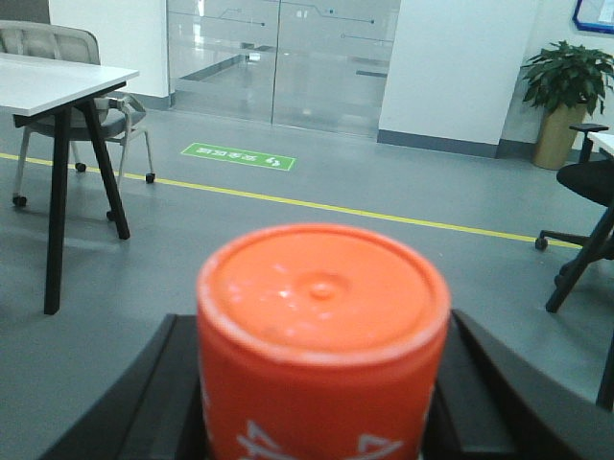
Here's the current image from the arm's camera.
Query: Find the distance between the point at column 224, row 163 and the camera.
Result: 321 cm
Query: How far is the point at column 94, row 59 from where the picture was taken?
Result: 197 cm
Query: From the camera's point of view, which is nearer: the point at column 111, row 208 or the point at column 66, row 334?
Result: The point at column 66, row 334
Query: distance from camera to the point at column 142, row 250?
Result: 210 cm
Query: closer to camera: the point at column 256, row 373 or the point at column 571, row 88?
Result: The point at column 256, row 373
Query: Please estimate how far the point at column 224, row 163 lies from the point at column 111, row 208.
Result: 124 cm
